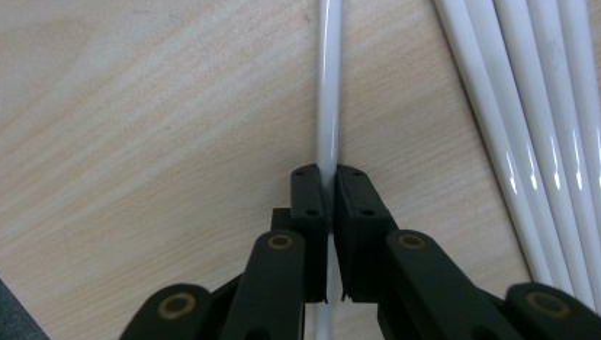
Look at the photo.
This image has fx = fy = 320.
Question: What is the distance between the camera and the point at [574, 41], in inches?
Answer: 3.6 inches

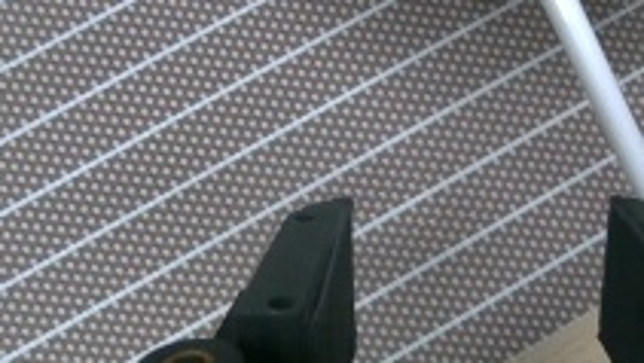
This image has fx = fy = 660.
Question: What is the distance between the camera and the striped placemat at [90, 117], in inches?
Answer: 5.6 inches

